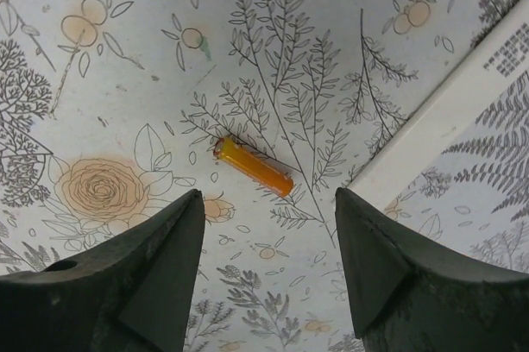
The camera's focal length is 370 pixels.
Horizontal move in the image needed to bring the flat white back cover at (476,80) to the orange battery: left.
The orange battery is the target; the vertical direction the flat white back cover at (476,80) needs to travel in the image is down.
